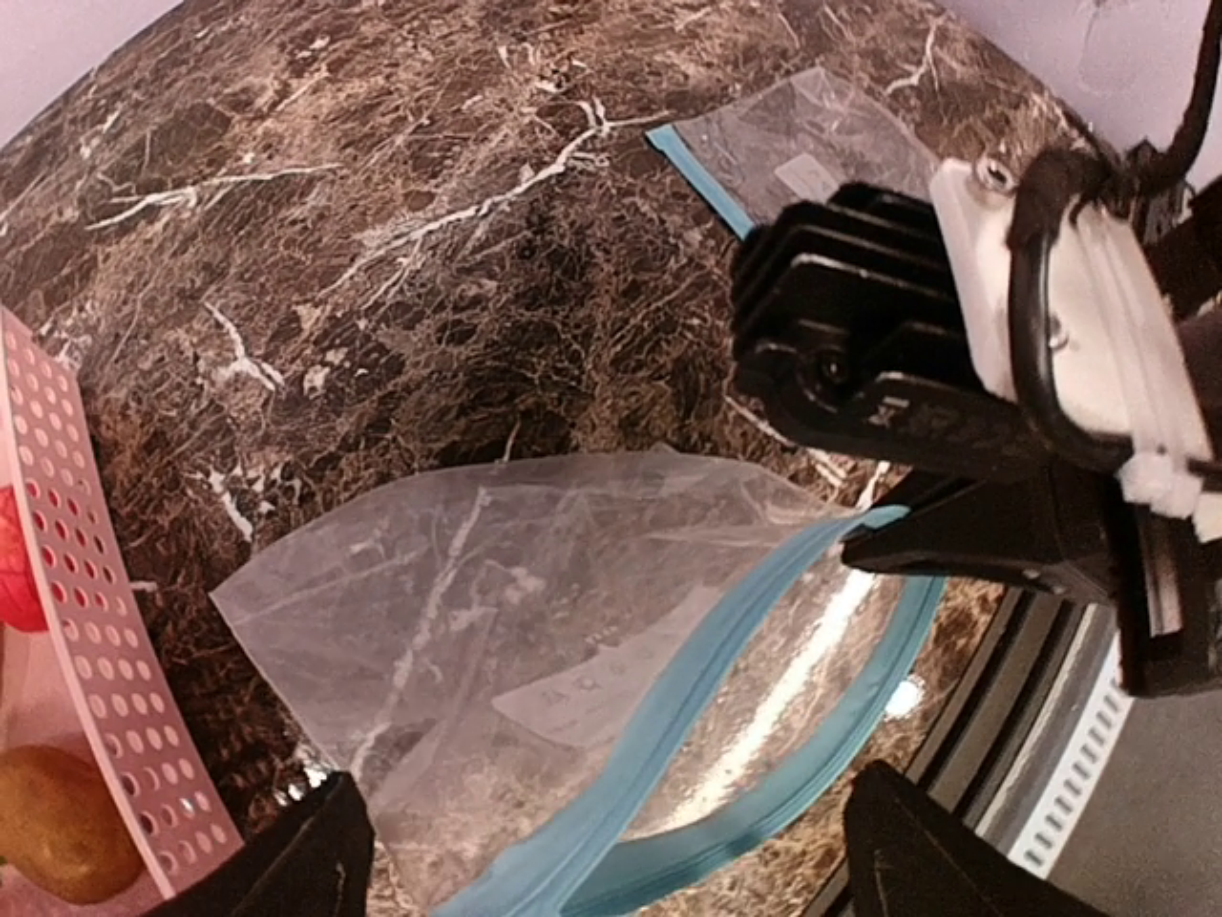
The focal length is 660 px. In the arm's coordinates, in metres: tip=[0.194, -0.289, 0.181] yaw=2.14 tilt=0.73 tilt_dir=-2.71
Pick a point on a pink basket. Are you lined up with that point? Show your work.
Pink basket: pixel (86, 688)
Spot straight below the gripper: (557, 718)
Error right in the picture ≈ -0.168 m
Error up in the picture ≈ 0.002 m
Picture right, in the arm's axes = (cos(yaw), sin(yaw)) = (cos(2.14), sin(2.14)) = (-0.539, 0.842)
Picture up, in the arm's axes = (-sin(yaw), cos(yaw)) = (-0.842, -0.539)
Move = error right × picture right + error up × picture up = -0.168 × (-0.539, 0.842) + 0.002 × (-0.842, -0.539) = (0.089, -0.143) m
Goal = tip + move = (0.194, -0.289) + (0.089, -0.143) = (0.283, -0.432) m
Length of the move = √(0.089² + (-0.143)²) = 0.168 m
Lined up (within 0.02 m)? 0.168 ≥ 0.02, so no
